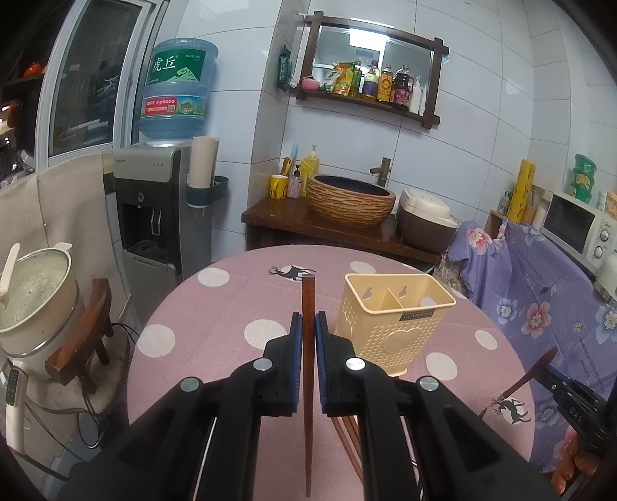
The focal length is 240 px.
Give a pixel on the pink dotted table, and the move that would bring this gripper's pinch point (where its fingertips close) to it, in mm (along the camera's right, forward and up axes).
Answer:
(216, 320), offset (-158, 243, -71)

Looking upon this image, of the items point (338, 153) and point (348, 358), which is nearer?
point (348, 358)

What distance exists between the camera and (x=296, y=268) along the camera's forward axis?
569mm

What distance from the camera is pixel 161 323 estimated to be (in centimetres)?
33.6

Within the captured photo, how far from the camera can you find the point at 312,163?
110.8 cm

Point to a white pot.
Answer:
[31, 301]

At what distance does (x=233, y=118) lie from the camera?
75.4cm

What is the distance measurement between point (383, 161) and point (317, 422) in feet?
3.599

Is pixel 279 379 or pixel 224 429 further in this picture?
pixel 279 379

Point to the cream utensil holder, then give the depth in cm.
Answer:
(390, 328), 24.5 cm

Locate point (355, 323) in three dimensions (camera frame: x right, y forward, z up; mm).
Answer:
(51, 249, -70)

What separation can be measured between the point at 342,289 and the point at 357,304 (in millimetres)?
283

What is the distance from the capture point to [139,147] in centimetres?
58.1

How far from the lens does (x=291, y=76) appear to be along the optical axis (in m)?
0.775

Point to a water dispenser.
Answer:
(154,216)

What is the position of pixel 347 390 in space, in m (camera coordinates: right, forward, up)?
(0.012, 0.067, -0.042)

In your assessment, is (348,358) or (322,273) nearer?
(348,358)

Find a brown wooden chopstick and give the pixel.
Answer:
(307,370)

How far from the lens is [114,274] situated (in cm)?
74.7

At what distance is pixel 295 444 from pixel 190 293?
33.1 cm

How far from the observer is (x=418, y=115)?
90.1 cm

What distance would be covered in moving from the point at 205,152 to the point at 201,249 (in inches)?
17.57

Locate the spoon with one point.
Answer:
[524,380]
